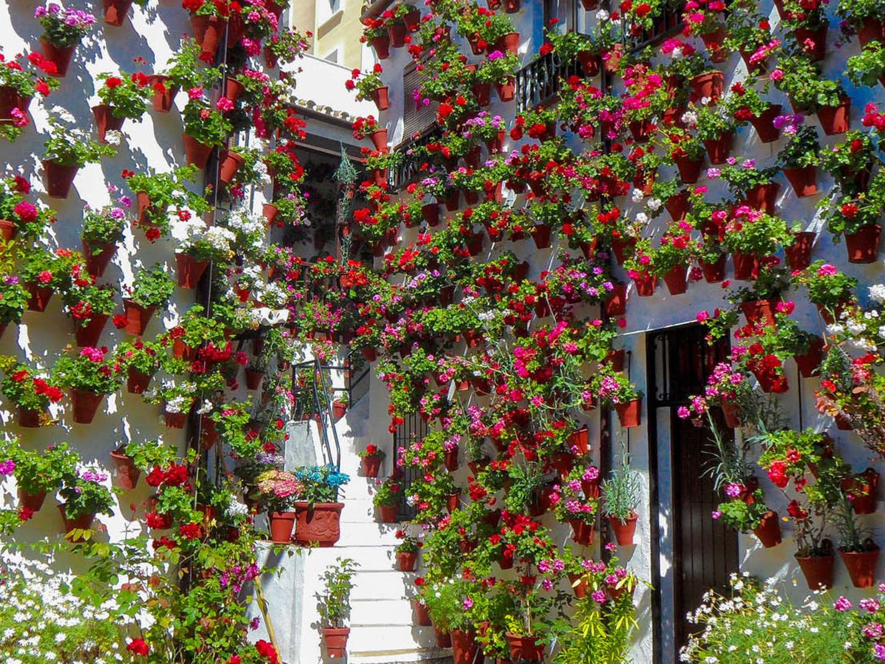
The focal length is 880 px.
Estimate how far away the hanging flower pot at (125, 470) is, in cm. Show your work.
Opposite edges: (121, 450), (128, 490)
Real size ≈ 31.7 cm
Size in the image = √((128 - 121)² + (490 - 450)²) = 41 px
Depth = focal length × real size / size in the image = 880 × 31.7 / 41 = 680.4 cm
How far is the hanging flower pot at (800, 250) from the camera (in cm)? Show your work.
Opposite edges: (800, 231), (800, 270)
Real size ≈ 24.1 cm
Size in the image = 270 - 231 = 39 px
Depth = focal length × real size / size in the image = 880 × 24.1 / 39 = 543.8 cm
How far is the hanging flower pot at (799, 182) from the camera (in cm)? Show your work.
Opposite edges: (781, 170), (817, 170)
Real size ≈ 22.7 cm
Size in the image = 817 - 781 = 36 px
Depth = focal length × real size / size in the image = 880 × 22.7 / 36 = 554.9 cm
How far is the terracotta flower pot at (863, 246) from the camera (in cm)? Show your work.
Opposite edges: (863, 225), (864, 264)
Real size ≈ 22.7 cm
Size in the image = √((864 - 863)² + (264 - 225)²) = 39 px
Depth = focal length × real size / size in the image = 880 × 22.7 / 39 = 512.2 cm
